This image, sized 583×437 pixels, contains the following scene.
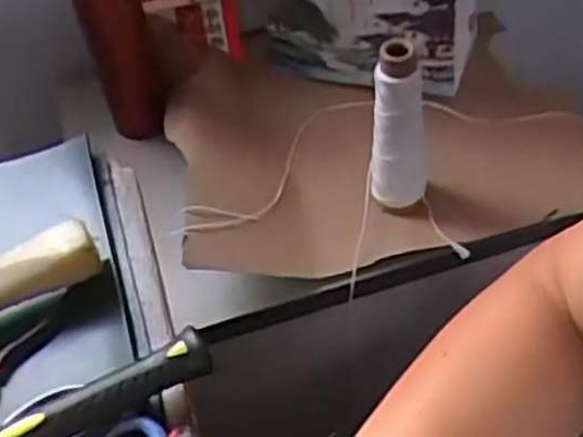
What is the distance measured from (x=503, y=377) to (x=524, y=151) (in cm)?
56.8

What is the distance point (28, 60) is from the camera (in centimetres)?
93.9

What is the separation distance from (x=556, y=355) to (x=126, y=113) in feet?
2.354

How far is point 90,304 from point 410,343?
1.168ft

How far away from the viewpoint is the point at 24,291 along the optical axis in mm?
500

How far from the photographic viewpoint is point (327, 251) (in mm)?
1121

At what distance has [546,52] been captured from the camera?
45.75 inches

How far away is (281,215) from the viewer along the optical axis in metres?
1.027

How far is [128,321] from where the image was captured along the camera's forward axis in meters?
0.504

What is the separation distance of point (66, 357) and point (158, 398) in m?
0.083

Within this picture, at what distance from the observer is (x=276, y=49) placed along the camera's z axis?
40.24 inches

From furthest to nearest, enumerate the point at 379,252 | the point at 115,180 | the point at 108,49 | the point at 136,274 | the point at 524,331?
the point at 108,49, the point at 379,252, the point at 115,180, the point at 136,274, the point at 524,331

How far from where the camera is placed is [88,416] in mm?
432

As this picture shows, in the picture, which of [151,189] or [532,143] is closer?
[532,143]

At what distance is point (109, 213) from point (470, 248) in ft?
1.133

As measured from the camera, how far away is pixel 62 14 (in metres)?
0.778

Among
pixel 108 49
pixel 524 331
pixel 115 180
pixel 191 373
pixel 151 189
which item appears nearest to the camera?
pixel 524 331

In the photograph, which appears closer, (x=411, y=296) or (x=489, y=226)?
(x=411, y=296)

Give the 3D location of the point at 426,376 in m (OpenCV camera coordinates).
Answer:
(0.059, 0.070, 0.341)

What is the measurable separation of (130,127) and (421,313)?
464 millimetres

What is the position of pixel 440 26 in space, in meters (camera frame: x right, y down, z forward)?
(0.168, -0.216, 0.872)

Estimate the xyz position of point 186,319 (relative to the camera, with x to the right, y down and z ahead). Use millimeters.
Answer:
(-92, 89, 684)
